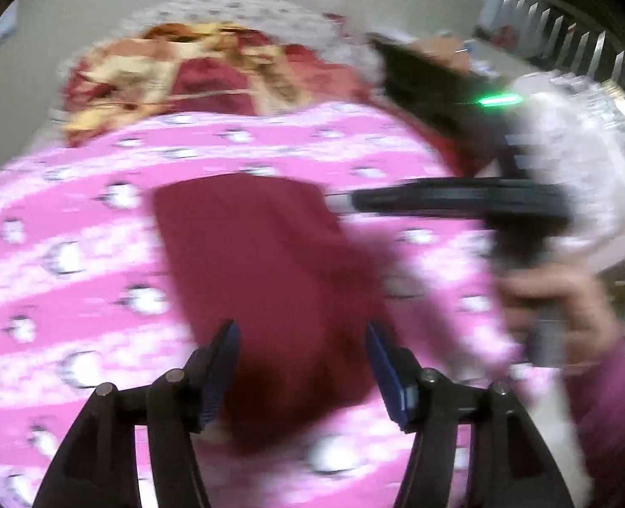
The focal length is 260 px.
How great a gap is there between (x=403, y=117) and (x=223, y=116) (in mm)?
713

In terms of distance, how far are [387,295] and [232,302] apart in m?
0.177

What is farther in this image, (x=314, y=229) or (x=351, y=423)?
(x=314, y=229)

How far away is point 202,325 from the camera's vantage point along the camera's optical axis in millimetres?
222

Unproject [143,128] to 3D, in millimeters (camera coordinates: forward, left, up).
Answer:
(340, 294, 222)

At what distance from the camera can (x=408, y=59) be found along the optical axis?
922 millimetres

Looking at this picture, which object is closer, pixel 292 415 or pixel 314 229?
pixel 292 415

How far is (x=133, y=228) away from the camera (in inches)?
9.78

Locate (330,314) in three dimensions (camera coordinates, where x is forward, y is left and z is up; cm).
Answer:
(25.5, -1.8, -6.1)

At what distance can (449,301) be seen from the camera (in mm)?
318

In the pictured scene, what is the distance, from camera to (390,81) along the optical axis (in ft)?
3.416

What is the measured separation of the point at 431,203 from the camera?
0.141 m

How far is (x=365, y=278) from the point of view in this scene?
30.2cm

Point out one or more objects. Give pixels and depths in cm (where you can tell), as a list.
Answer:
- white lace cover [566, 152]
- pink penguin-print blanket [76, 236]
- dark red small garment [273, 278]: 26.4 cm

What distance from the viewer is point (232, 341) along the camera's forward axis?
10.7cm

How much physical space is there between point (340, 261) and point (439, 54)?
4.417 feet

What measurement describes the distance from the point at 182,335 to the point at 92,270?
14.5 cm

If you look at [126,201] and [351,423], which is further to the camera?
[126,201]
